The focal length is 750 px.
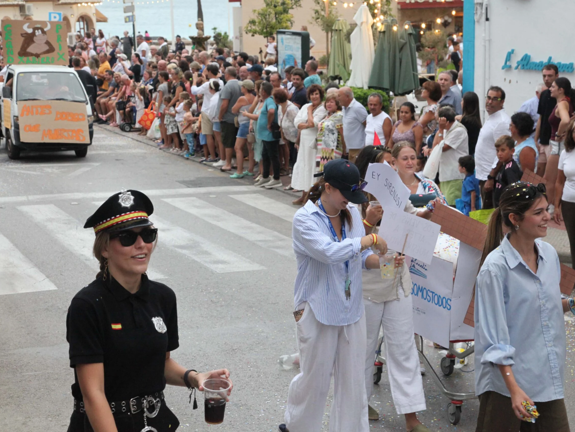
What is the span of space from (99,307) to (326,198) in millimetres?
1913

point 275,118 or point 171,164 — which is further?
point 171,164

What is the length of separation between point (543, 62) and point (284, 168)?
5.51 m

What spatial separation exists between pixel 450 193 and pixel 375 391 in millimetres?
5220

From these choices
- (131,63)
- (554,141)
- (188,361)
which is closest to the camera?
(188,361)

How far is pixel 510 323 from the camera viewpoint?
3722 millimetres

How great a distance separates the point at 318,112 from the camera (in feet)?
41.6

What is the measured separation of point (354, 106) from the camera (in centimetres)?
1225

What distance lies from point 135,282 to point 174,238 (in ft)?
24.6

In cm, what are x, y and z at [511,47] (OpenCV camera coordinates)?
(413, -309, 1379)

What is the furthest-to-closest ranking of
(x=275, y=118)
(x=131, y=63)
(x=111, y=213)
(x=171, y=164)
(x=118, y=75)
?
(x=131, y=63), (x=118, y=75), (x=171, y=164), (x=275, y=118), (x=111, y=213)

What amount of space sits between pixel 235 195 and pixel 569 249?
637 cm

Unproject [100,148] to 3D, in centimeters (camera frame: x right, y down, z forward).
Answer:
(-484, -174, 1947)

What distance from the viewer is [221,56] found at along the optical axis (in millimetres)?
22904

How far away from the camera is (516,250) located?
378 cm

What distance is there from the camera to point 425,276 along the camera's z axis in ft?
17.7

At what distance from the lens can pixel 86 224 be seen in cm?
314

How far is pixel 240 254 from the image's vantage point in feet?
31.8

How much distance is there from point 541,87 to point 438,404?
297 inches

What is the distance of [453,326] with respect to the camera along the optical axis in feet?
17.3

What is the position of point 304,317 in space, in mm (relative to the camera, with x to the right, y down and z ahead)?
(105, 613, 4558)

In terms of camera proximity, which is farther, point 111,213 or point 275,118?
point 275,118

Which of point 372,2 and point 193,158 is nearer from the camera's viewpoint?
point 193,158
